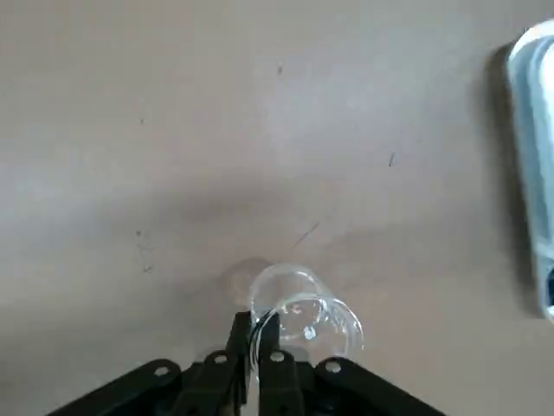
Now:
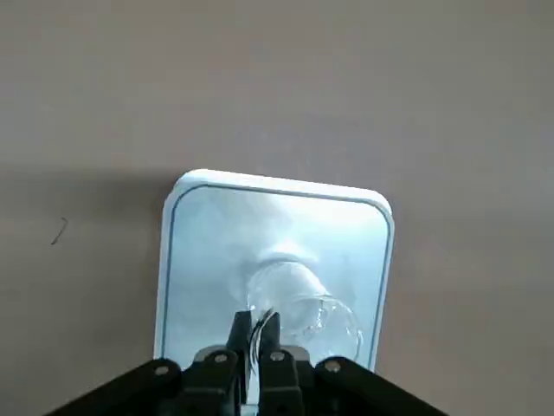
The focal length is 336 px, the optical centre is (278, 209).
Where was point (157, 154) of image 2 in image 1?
[459, 52]
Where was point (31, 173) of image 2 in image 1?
[353, 114]
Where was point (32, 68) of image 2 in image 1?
[328, 17]
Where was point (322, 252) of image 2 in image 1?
out of view
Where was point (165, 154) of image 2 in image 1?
[466, 49]
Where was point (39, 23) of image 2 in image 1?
out of view
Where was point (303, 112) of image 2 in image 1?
out of view
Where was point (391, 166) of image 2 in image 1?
out of view
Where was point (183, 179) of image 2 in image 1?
[516, 55]
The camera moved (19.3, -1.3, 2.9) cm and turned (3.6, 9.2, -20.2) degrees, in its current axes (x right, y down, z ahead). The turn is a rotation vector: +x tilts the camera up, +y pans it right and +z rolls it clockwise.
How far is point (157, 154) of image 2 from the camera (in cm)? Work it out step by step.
Match in image 1: (459, 52)
Lens distortion: small
Corrected for the turn = (459, 52) rotated by (-3.6, -9.2, 20.2) degrees = (427, 143)
Disparity in x = 427 - 157 = 270 px
Pixels from centre = 427 - 278 = 149 px
Depth = (focal length * move right - pixels from centre * move ahead) / disparity = (336 * 19.3 - 149 * 2.9) / 270 = (6484.8 - 432.1) / 270 = 6052.7 / 270 = 22.4 cm
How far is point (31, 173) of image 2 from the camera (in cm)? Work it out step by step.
Match in image 1: (353, 114)
Lens distortion: small
Corrected for the turn = (353, 114) rotated by (-3.6, -9.2, 20.2) degrees = (321, 159)
Disparity in x = 321 - 31 = 290 px
Pixels from centre = 321 - 278 = 43 px
Depth = (focal length * move right - pixels from centre * move ahead) / disparity = (336 * 19.3 - 43 * 2.9) / 290 = (6484.8 - 124.7) / 290 = 6360.1 / 290 = 21.9 cm
